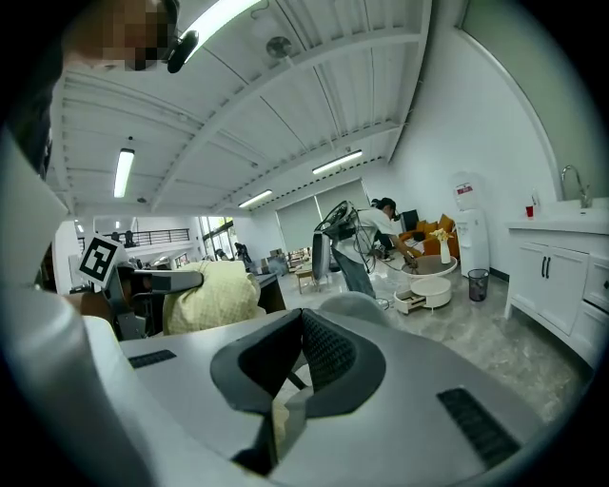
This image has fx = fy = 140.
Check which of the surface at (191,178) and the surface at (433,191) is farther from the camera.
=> the surface at (191,178)
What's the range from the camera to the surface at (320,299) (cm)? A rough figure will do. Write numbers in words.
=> two hundred thirty-six centimetres
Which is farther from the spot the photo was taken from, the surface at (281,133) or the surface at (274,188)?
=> the surface at (274,188)
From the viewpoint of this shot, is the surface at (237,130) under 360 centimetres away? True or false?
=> true
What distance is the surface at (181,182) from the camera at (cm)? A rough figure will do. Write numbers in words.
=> two hundred thirty-one centimetres
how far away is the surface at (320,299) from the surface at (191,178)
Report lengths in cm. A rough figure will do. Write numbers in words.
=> three hundred forty-six centimetres
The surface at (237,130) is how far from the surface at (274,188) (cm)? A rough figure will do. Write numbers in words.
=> two hundred fifty-five centimetres
